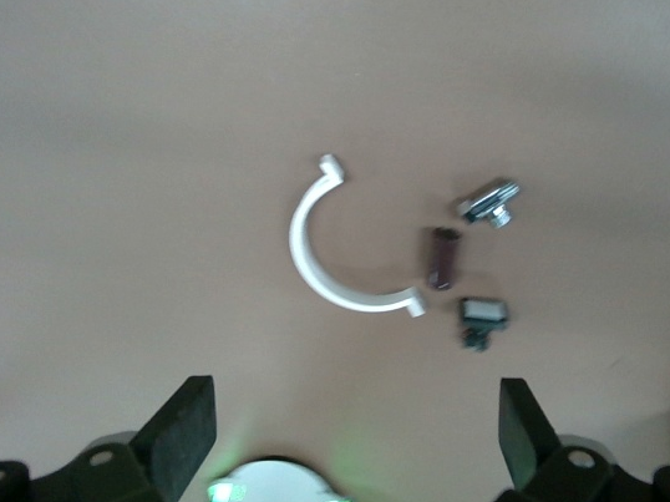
> Split the photo with one vertical cut so the white curved plastic clip and the small dark cylinder at column 446, row 238 land in different parts: is the small dark cylinder at column 446, row 238 in the right or left part?
right
> Dragging the mouse pointer from the white curved plastic clip to the small dark cylinder at column 446, row 238 in this image, which way would it move, right or left?
right
